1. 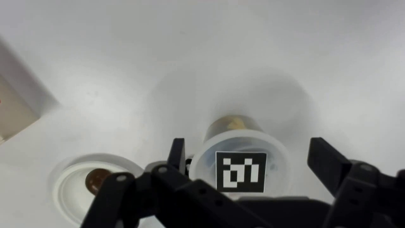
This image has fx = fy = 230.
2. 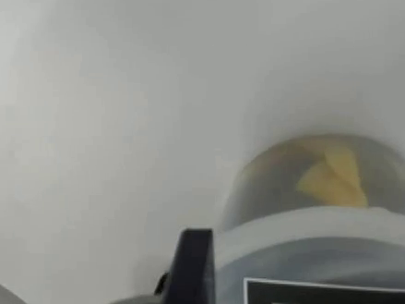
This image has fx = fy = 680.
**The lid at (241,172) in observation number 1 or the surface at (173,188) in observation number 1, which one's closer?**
the surface at (173,188) in observation number 1

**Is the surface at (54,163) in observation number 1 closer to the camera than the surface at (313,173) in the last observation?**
no

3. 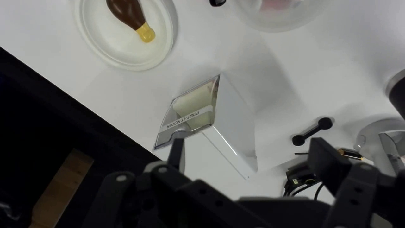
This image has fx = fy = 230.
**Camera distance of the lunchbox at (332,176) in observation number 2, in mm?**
roughly 227 millimeters

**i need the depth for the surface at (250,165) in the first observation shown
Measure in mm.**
roughly 261 millimeters

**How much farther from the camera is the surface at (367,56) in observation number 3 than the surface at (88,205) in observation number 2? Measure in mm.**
64 millimeters

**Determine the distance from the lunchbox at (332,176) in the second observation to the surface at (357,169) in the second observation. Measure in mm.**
roughly 14 millimeters

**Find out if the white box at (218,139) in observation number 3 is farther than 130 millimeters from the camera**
yes

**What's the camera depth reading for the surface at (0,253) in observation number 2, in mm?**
roughly 309 millimeters

